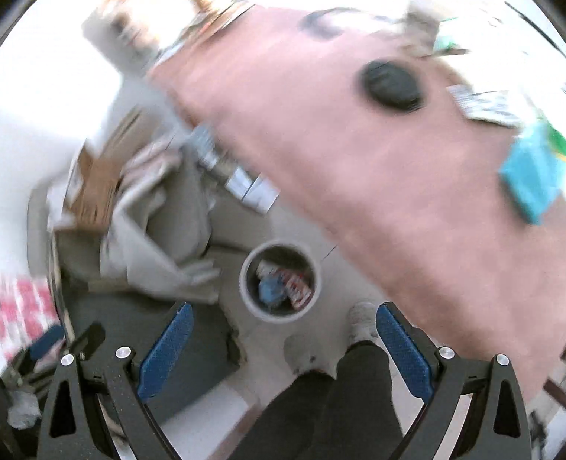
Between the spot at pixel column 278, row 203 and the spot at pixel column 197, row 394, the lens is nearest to the spot at pixel column 197, row 394.
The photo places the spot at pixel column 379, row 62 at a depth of 220 mm.
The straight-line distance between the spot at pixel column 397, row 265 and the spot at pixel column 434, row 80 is 241 mm.
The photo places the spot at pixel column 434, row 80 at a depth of 199 mm.
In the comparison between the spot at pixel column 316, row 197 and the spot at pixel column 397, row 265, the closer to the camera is the spot at pixel column 397, row 265.
